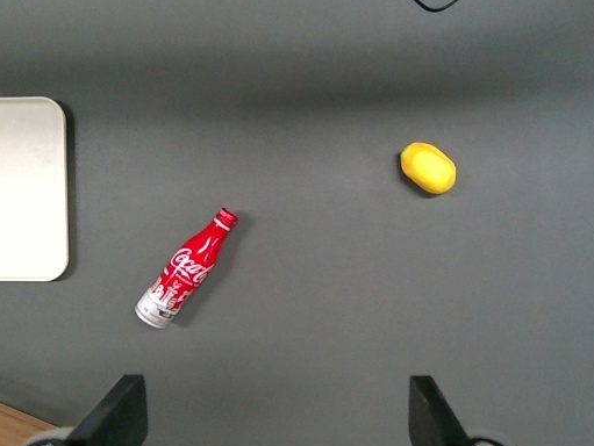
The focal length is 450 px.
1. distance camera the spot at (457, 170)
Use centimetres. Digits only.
65.1
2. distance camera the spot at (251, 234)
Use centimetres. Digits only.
66.2
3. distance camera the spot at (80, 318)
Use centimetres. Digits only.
67.2
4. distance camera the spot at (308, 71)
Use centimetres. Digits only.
65.6
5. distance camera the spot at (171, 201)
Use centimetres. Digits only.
66.5
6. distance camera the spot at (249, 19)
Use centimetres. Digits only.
65.7
